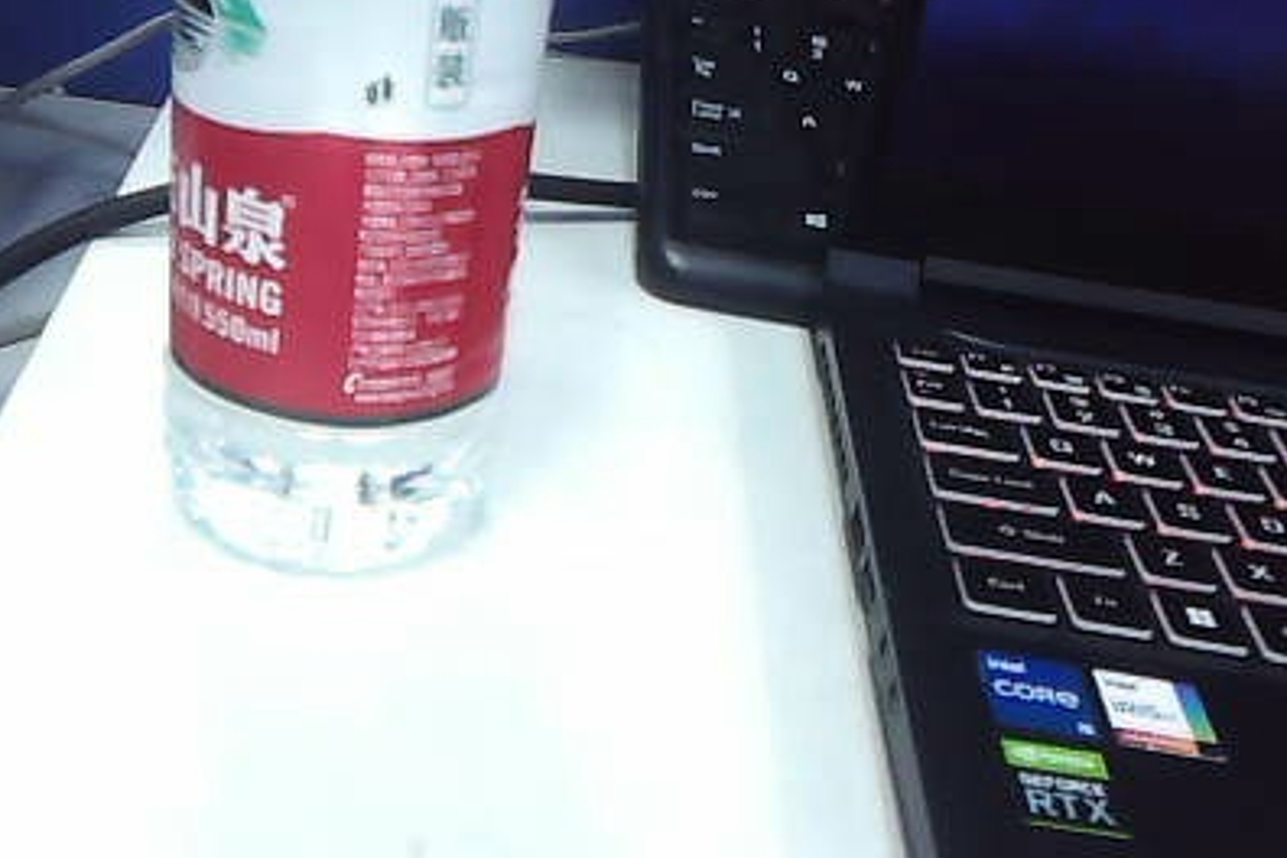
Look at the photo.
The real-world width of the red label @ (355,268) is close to 2.2 in.
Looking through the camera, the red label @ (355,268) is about 9.5 in away.
